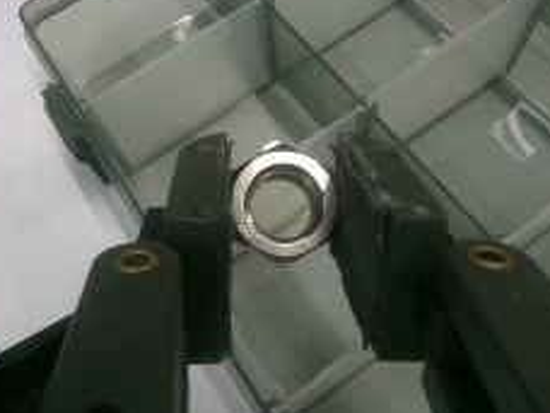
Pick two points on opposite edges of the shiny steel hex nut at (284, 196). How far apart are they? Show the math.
True size: about 1.9 cm
Edge pixels: (284, 150), (284, 262)
Size in pixels = 262 - 150 = 112 px
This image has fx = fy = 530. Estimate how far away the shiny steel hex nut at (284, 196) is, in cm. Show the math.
Distance = focal length * true size / size in pixels = 530 * 1.9 / 112 = 9.0 cm
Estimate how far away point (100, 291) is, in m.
0.07
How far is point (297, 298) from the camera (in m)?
0.16
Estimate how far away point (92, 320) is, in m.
0.06
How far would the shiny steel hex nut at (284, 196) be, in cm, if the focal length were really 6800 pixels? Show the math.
Distance = focal length * true size / size in pixels = 6800 * 1.9 / 112 = 115.4 cm
